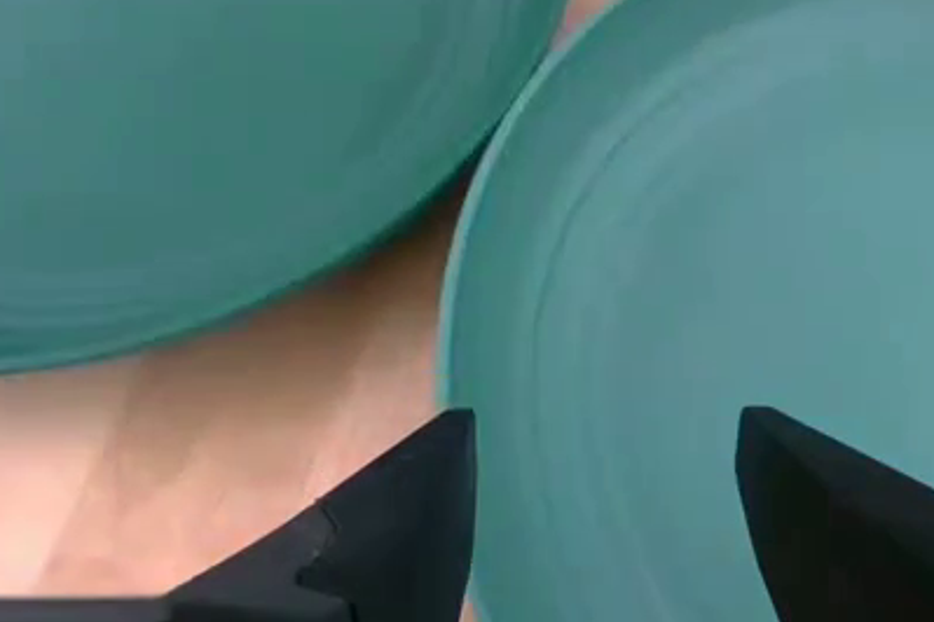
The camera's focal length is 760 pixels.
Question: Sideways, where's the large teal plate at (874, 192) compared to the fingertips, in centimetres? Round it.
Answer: Right 8 centimetres.

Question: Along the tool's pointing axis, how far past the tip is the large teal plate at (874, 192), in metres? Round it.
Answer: About 0.10 metres.

